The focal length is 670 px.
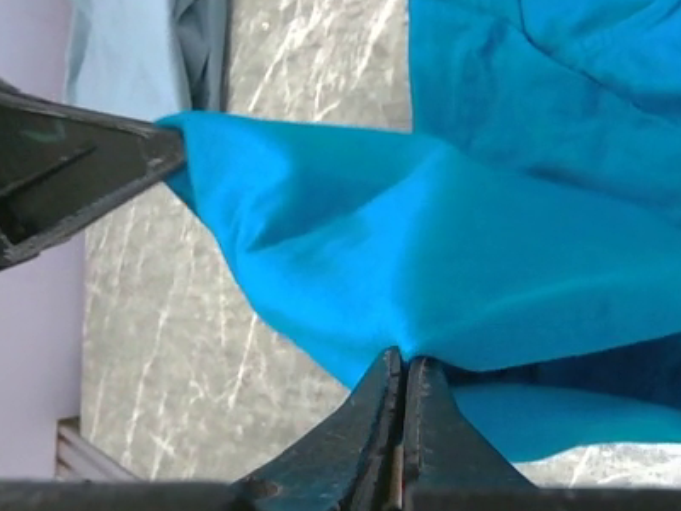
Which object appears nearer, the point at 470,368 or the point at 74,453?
the point at 470,368

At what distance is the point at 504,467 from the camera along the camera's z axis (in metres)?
0.077

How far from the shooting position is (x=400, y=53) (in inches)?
16.88

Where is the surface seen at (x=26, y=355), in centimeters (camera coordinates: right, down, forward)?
(-36.0, 11.7, 82.3)

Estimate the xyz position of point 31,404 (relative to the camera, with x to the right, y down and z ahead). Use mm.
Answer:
(-361, 177, 834)

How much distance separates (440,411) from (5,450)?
851mm

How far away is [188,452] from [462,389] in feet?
1.732

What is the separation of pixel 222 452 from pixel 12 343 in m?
0.357

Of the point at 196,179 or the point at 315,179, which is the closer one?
the point at 315,179

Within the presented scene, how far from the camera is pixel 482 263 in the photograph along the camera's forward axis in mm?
180

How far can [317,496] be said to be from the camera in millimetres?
70

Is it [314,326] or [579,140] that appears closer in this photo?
[314,326]

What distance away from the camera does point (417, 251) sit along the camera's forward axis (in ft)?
0.595

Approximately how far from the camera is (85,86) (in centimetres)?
73.3

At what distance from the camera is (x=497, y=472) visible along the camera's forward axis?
0.254ft

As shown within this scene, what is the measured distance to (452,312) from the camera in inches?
6.05

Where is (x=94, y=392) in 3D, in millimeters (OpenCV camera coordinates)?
(-272, 154, 783)

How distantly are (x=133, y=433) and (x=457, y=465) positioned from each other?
0.687 meters

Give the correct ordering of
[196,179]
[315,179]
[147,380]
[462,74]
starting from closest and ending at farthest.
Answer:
1. [315,179]
2. [196,179]
3. [462,74]
4. [147,380]

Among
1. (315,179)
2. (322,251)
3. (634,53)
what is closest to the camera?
(322,251)

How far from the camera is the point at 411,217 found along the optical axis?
0.655 ft

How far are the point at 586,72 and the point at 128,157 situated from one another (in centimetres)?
21.6

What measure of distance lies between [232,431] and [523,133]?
366 mm
